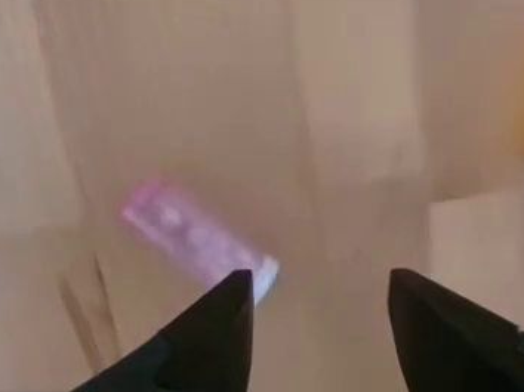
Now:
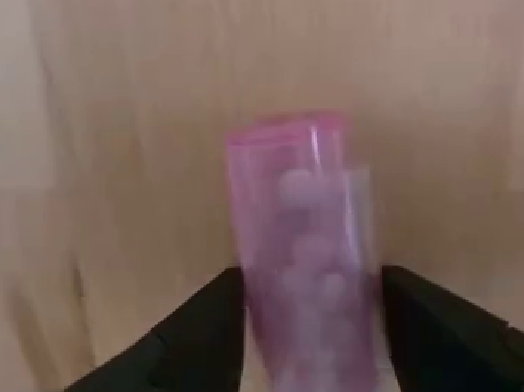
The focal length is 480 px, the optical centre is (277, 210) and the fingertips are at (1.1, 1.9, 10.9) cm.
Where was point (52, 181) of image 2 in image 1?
[78, 216]
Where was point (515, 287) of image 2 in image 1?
[332, 241]
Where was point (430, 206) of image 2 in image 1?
[276, 202]
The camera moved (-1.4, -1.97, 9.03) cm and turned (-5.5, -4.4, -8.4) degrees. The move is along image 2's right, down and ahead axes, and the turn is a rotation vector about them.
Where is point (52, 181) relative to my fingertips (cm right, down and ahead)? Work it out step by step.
In image 1: (78, 216)
Lens distortion: small
With the camera's turn undone = (78, 216) rotated by (5.5, 4.4, 8.4) degrees = (123, 145)
Disparity in x = 123 - 52 = 71 px
Pixels from centre = 123 - 277 = -154 px
Depth = (focal length * move right - pixels from centre * move ahead) / disparity = (480 * (-1.4) - (-154) * 9.03) / 71 = (-672 - (-1390.62)) / 71 = 718.62 / 71 = 10.1 cm
Right of the camera = (x - centre x) * depth / focal length = (52 - 277) * 10.1 / 480 = -4.7 cm
Down from the camera = (y - centre y) * depth / focal length = (181 - 210) * 10.1 / 480 = -0.6 cm
Offset = (right, down, depth) - fingertips = (-4.7, -0.6, 10.1) - (1.1, 1.9, 10.9) = (-5.8, -2.5, -0.8) cm
Is that point where the fingertips would close? no
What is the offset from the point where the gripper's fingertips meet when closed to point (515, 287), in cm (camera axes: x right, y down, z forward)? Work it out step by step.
In image 1: (332, 241)
Lens distortion: small
With the camera's turn undone = (332, 241) rotated by (5.5, 4.4, 8.4) degrees = (368, 206)
Disparity in x = 368 - 515 = -147 px
Pixels from centre = 368 - 277 = 91 px
Depth = (focal length * move right - pixels from centre * move ahead) / disparity = (480 * (-1.4) - 91 * 9.03) / (-147) = (-672 - 821.73) / (-147) = -1493.73 / (-147) = 10.2 cm
Right of the camera = (x - centre x) * depth / focal length = (515 - 277) * 10.2 / 480 = 5.1 cm
Down from the camera = (y - centre y) * depth / focal length = (287 - 210) * 10.2 / 480 = 1.6 cm
Offset = (right, down, depth) - fingertips = (5.1, 1.6, 10.2) - (1.1, 1.9, 10.9) = (4.0, -0.3, -0.7) cm
Is that point where the fingertips would close? maybe
